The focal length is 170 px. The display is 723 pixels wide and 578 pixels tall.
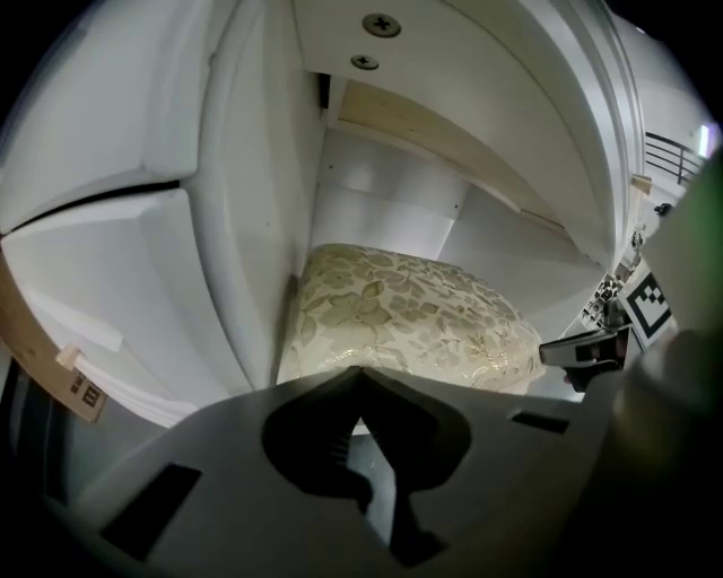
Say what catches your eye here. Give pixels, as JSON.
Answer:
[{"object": "cushion", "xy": [407, 311]}]

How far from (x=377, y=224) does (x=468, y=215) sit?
1.250 feet

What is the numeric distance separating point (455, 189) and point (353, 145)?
0.43 metres

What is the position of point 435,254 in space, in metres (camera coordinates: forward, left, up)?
(0.764, -0.352, 0.152)

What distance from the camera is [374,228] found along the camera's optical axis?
0.65 m

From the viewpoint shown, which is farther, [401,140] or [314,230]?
[314,230]

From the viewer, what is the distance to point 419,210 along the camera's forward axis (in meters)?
0.63

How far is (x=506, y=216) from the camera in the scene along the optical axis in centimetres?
44.0

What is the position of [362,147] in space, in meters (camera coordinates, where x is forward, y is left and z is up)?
(0.465, -0.003, 0.454)

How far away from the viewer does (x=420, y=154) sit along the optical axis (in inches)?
11.41

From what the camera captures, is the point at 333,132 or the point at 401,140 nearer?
the point at 401,140

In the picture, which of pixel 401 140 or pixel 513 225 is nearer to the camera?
pixel 401 140

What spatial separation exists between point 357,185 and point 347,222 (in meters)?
0.14

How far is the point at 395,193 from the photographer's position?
0.58m

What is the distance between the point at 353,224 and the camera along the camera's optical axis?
62.5 centimetres

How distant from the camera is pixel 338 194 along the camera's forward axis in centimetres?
55.1

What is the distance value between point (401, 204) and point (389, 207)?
0.164 ft

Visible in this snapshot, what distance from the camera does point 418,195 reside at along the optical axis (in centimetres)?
59.1
